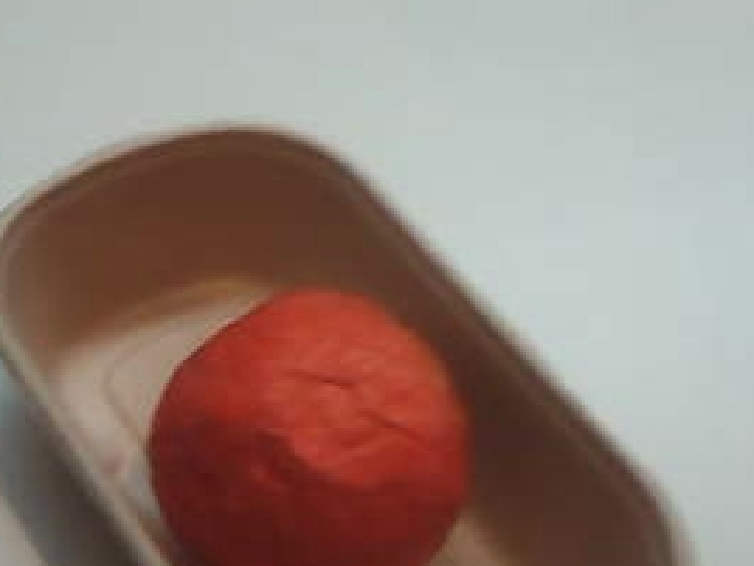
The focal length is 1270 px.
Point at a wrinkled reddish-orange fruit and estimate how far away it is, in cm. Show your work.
Pixel: (308, 443)
Edges: (204, 565), (425, 344)
Size in the image = √((425 - 204)² + (565 - 344)²) = 313 px
Real size ≈ 7.0 cm
Distance from the camera = focal length · real size / size in the image = 1270 · 7.0 / 313 = 28.4 cm
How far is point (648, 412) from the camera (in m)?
0.368
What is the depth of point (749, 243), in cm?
42.0
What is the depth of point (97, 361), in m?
0.353
